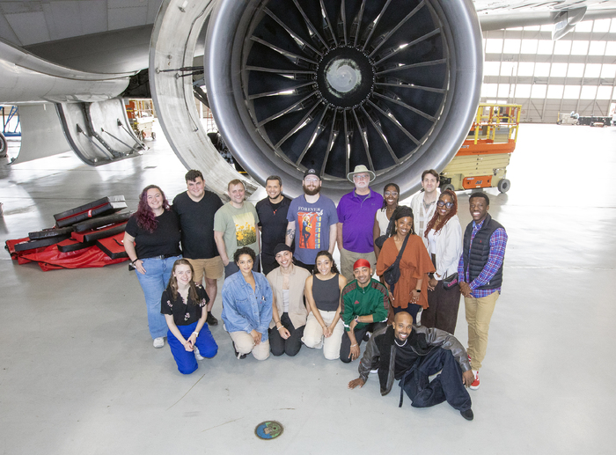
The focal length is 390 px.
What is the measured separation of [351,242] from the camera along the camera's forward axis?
3.33 metres

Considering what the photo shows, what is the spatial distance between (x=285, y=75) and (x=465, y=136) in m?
1.84

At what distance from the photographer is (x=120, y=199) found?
5.56 m

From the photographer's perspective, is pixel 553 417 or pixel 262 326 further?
pixel 262 326

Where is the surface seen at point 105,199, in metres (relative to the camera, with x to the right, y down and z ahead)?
(-2.74, -0.38, 5.33)

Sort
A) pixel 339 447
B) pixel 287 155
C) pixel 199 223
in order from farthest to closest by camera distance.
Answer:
pixel 287 155
pixel 199 223
pixel 339 447

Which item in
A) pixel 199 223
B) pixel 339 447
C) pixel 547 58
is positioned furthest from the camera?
pixel 547 58

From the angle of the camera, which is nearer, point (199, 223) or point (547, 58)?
point (199, 223)

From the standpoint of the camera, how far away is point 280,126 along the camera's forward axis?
13.1 feet

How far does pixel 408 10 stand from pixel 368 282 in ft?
8.27

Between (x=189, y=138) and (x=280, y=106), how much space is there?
944 mm

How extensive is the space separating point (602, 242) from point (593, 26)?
140 feet

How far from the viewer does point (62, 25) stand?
388cm

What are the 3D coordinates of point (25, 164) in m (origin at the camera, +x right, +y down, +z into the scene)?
(-8.50, -1.91, 11.88)

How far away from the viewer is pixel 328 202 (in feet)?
10.5

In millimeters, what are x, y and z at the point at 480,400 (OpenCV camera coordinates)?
(1063, 1071, 2436)

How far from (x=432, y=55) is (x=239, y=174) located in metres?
2.23

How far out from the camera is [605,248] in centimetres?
506

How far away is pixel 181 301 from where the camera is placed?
2760 millimetres

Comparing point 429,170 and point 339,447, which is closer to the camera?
point 339,447

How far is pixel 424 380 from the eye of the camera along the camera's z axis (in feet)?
8.10

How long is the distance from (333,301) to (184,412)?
1271 mm

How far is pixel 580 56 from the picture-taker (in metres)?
37.1
